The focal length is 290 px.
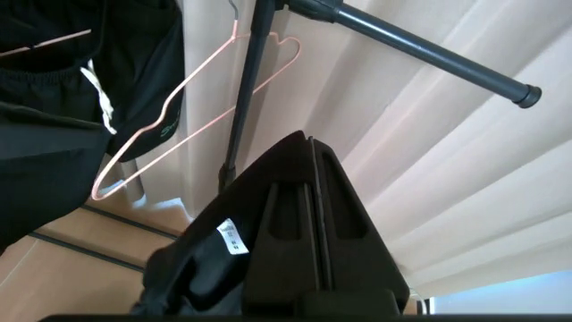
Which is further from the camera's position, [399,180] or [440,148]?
[399,180]

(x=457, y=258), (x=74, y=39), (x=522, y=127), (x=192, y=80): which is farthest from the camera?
(x=457, y=258)

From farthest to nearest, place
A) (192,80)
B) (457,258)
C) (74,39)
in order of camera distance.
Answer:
(457,258) → (192,80) → (74,39)

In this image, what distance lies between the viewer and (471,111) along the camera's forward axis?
0.579 m

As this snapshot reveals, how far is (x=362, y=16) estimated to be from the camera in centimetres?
30.0

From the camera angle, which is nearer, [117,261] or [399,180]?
[399,180]

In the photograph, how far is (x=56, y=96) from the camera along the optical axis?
441mm

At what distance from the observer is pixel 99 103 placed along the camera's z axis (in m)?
0.517

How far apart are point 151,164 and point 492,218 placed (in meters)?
1.055

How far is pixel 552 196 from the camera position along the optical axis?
2.250 feet

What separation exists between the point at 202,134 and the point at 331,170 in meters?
0.801

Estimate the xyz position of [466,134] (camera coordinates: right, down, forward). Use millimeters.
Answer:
(386, -61, 628)

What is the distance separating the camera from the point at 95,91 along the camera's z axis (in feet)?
1.608

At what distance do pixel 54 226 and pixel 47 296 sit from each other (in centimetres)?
27.0

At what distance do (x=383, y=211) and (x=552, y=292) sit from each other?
1.796 ft

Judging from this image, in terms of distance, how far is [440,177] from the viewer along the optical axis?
75.7 centimetres

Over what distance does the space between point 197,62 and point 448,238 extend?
0.927 meters

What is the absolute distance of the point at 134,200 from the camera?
1.305 meters

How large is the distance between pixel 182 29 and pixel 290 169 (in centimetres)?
60.4

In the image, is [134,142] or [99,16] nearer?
[99,16]

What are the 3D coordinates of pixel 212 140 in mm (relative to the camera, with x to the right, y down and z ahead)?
(-235, -68, 906)

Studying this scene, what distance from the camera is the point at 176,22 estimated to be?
57.2 centimetres

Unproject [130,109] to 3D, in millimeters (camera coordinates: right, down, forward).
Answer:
(-349, -118, 638)
